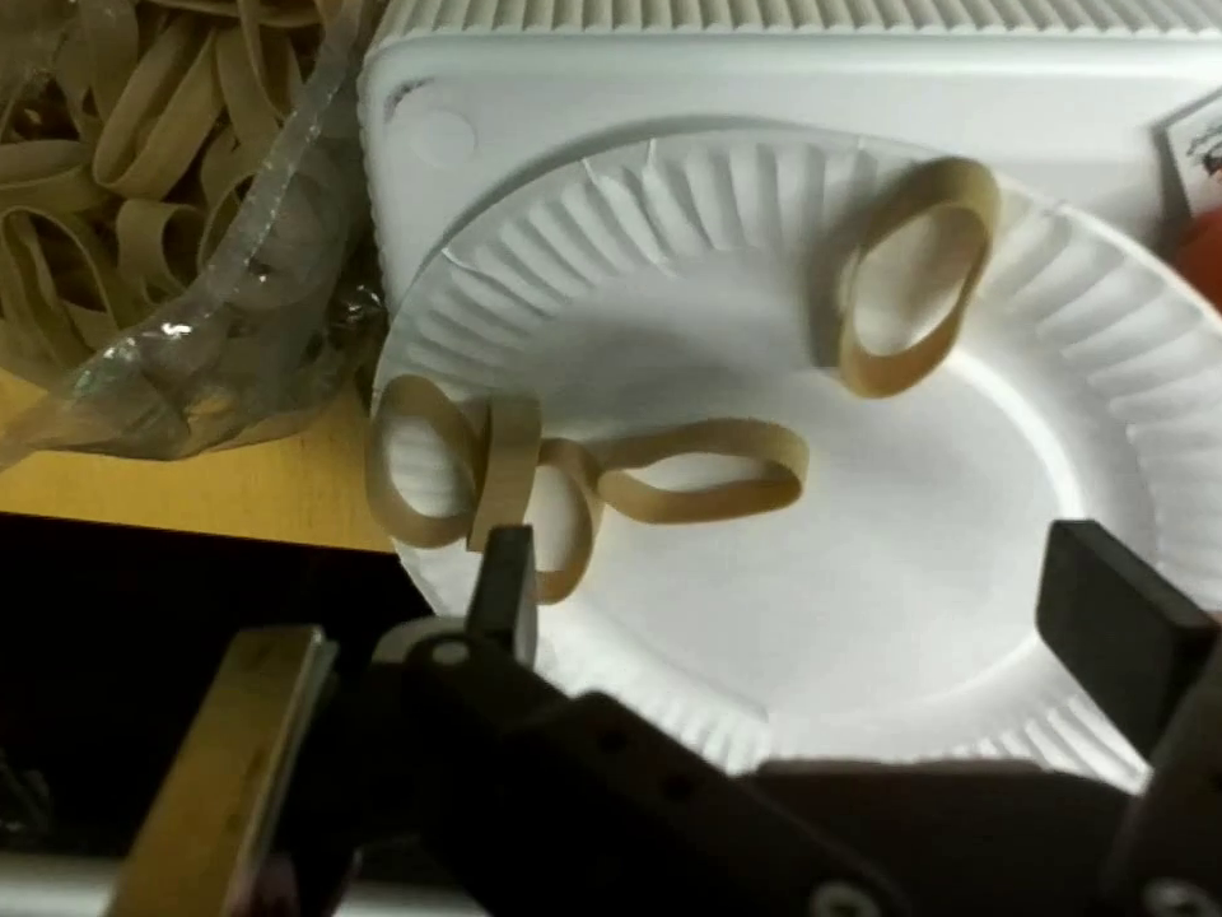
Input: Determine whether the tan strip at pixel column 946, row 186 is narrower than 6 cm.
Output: yes
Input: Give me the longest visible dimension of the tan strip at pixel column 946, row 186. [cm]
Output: about 5.3 cm
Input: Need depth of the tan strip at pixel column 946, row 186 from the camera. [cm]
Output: about 17.2 cm
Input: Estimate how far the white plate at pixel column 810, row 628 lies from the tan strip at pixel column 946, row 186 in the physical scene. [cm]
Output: about 14.4 cm
